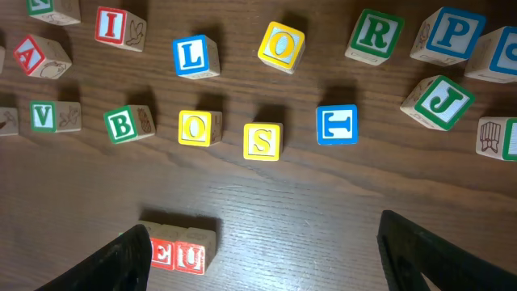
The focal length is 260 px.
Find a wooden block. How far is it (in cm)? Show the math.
Pixel: (283, 45)
Opposite edges: (262, 39), (301, 55)
Size in the image = √((301 - 262)² + (55 - 39)²) = 42 px
Actual size ≈ 3.3 cm
Distance from the camera = focal length × actual size / size in the image = 260 × 3.3 / 42 = 20.4 cm
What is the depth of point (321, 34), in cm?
22.6
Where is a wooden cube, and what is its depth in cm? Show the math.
Pixel: (439, 101)
Opposite edges: (417, 86), (458, 119)
Size in the image = √((458 - 417)² + (119 - 86)²) = 53 px
Actual size ≈ 3.7 cm
Distance from the camera = focal length × actual size / size in the image = 260 × 3.7 / 53 = 18.2 cm
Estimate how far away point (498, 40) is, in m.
0.177
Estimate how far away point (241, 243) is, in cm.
26.5
